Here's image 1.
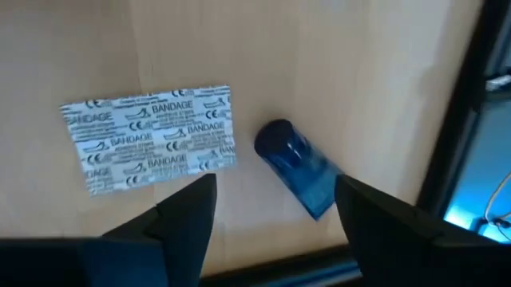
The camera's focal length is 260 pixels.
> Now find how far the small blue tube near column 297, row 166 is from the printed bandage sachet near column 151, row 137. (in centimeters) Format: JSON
{"estimate_cm": 9.4}
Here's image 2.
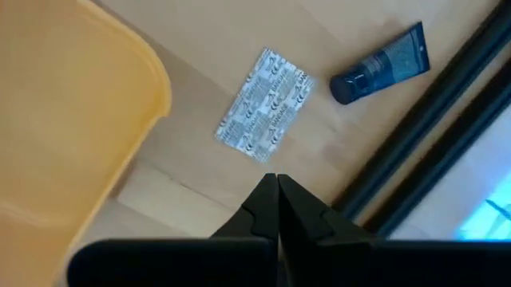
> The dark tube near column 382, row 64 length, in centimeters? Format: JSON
{"estimate_cm": 9.6}
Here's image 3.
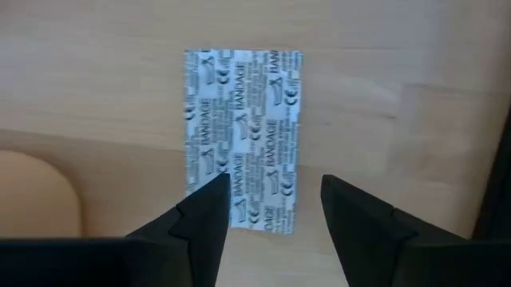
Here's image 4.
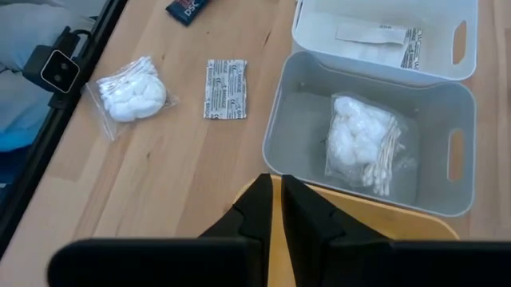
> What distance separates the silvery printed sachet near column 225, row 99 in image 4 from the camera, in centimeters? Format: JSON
{"estimate_cm": 35.0}
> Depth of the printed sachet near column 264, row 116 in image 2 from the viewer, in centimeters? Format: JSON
{"estimate_cm": 23.6}
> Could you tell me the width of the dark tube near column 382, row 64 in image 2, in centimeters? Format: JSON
{"estimate_cm": 3.3}
